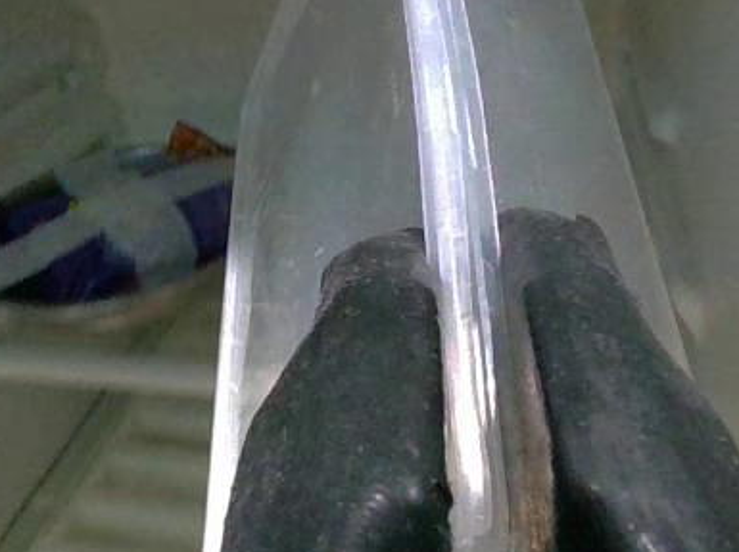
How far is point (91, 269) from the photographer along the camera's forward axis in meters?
0.373

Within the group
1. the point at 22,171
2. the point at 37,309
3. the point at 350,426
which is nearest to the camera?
the point at 350,426

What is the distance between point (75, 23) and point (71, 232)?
0.191 m

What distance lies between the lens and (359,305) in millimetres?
70

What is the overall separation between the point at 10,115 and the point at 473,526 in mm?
467

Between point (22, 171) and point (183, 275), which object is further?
point (22, 171)

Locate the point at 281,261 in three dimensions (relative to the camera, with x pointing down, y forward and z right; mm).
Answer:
(-4, 197, -22)

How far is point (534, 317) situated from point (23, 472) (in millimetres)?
502

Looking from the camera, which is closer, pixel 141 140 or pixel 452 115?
pixel 452 115

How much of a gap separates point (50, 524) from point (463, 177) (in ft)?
1.530

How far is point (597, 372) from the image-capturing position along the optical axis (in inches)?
2.46

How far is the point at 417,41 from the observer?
90 mm

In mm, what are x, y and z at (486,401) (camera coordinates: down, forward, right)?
(11, 70, 10)

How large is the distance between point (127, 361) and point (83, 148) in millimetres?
244

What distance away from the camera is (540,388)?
0.065 meters

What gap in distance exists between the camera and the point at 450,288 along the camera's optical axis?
7.5 cm

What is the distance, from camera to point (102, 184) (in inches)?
16.12

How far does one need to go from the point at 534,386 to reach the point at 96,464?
487 millimetres

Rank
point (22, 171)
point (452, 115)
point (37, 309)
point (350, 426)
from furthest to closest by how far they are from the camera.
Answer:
point (22, 171) → point (37, 309) → point (452, 115) → point (350, 426)

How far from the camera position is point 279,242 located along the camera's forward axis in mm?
199

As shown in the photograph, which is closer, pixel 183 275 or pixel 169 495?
pixel 183 275

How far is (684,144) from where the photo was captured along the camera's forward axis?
258mm

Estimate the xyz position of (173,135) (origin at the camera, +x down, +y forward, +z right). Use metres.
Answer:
(-0.084, 0.460, -0.116)
